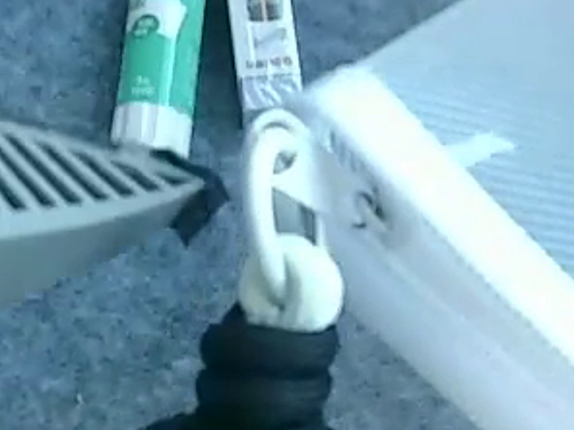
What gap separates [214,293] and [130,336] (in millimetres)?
23

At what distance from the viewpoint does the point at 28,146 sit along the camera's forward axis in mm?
106

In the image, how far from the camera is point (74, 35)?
242 millimetres

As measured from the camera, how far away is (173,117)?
0.737 ft

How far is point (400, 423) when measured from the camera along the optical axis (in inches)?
8.33

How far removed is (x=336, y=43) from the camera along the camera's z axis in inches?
9.65

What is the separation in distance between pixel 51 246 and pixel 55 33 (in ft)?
0.502

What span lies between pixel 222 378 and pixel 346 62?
145 mm

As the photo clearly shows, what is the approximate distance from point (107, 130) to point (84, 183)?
12.8cm

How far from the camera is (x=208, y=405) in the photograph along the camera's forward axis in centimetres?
11.6

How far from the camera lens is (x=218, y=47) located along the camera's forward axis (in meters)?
0.246

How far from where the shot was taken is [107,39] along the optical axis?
24.2 cm

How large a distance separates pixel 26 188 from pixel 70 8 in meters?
0.155

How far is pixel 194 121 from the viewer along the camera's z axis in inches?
9.33

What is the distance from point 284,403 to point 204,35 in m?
0.155

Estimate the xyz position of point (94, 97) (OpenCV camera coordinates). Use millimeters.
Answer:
(-51, -31, 236)

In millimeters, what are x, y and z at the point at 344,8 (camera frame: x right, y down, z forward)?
(16, -58, 249)

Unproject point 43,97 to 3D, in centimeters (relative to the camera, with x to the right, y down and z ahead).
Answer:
(-6.4, -3.1, 23.5)
